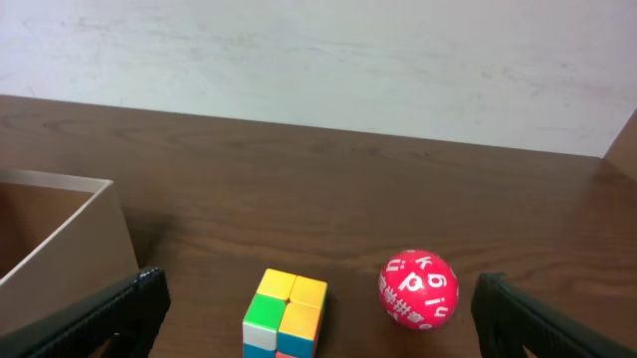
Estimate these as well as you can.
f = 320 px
Question: Where does the colour cube @ (282, 321) sit, left or right, with respect to the gripper?
Answer: left

Question: I need the approach-axis distance from the fingertips to the red lettered ball @ (419, 291). Report lengths in millimetres.
Answer: about 112 mm

Question: 200 mm forward along the gripper axis — would that still leave it short of the colour cube @ (282, 321)? (Y/N)
Answer: N

Question: Find how much the colour cube @ (282, 321) is above or below the end effector axis, per the wrist camera. Report lengths in millimetres.
Answer: down by 104 mm

Question: Which direction and how far sideways to align the fingertips with the red lettered ball @ (419, 291), in millimetres?
Answer: right by 77 mm

